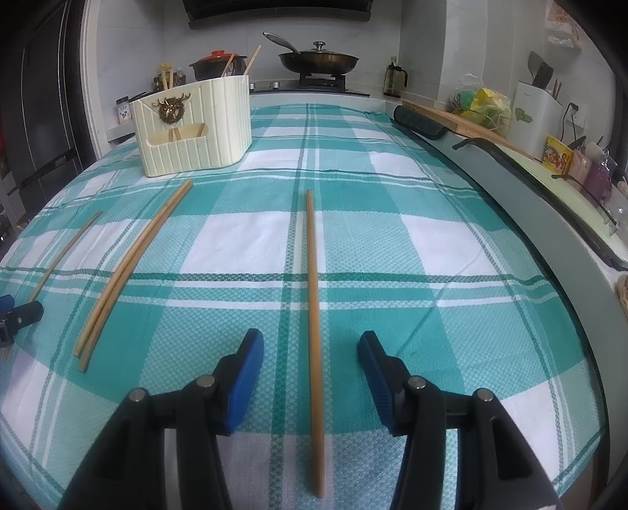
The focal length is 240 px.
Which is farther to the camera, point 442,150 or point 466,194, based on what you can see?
point 442,150

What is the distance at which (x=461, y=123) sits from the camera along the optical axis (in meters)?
0.302

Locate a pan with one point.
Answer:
[318, 59]

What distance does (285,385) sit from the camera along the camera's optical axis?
0.105 meters

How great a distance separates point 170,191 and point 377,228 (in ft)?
0.758

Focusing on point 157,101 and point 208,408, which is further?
point 157,101

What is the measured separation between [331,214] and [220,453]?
0.188 m

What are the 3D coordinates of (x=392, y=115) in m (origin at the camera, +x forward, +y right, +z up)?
(0.547, 0.233, 0.438)

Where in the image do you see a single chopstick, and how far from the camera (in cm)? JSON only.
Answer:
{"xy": [314, 283], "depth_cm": 15.0}

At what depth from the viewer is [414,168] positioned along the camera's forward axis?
30.0 cm

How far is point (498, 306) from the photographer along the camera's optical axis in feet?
0.443

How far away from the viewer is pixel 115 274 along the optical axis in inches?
5.64

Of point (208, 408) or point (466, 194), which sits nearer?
point (208, 408)

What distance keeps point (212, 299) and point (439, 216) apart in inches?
8.47

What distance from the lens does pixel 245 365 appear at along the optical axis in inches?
3.38

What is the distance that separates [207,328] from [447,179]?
0.344 metres

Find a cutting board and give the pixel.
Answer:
[463, 121]

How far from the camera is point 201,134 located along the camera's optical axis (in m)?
0.244

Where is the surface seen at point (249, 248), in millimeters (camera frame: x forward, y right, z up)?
(171, -43, 16)

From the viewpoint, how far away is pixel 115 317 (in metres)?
0.121
